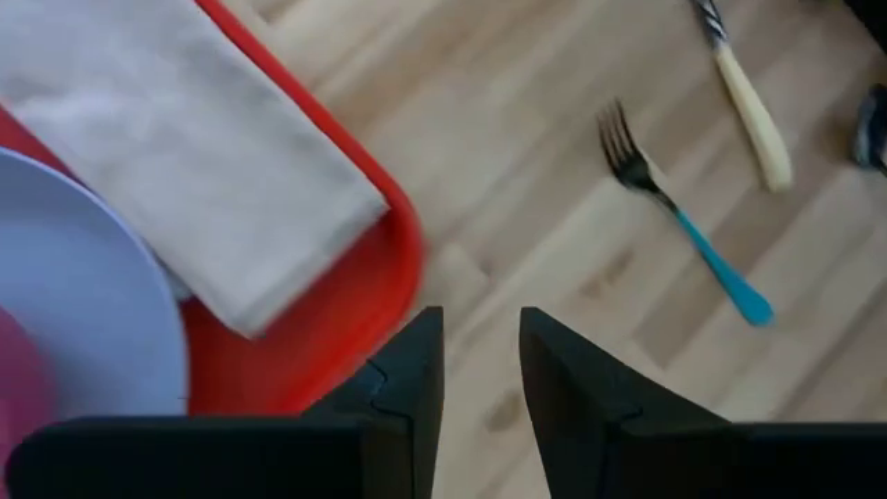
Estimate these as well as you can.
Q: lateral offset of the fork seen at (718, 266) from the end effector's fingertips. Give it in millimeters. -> 190 to the right
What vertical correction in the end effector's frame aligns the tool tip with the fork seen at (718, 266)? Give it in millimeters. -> 67 down
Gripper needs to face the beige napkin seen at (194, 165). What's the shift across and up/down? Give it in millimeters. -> 162 to the left and 14 up
